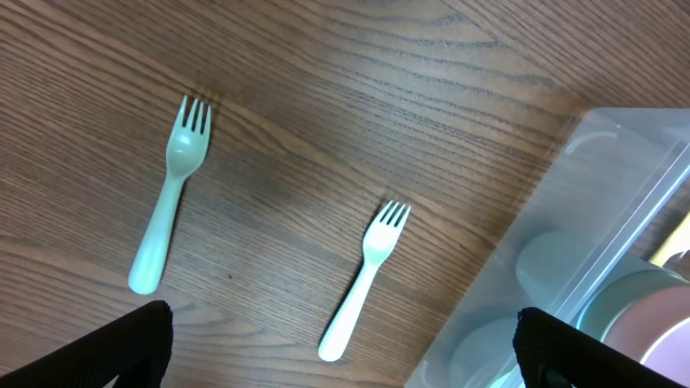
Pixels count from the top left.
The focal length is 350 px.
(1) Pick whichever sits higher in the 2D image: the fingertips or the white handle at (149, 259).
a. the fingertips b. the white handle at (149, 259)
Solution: b.
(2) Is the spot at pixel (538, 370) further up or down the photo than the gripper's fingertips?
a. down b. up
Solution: a.
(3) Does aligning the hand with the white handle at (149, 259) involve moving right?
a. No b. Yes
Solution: a.
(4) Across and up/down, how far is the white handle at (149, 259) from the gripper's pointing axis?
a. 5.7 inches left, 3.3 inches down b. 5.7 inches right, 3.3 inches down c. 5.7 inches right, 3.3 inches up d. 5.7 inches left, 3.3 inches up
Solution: a.
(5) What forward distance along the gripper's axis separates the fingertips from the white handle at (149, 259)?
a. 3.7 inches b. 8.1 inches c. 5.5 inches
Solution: c.
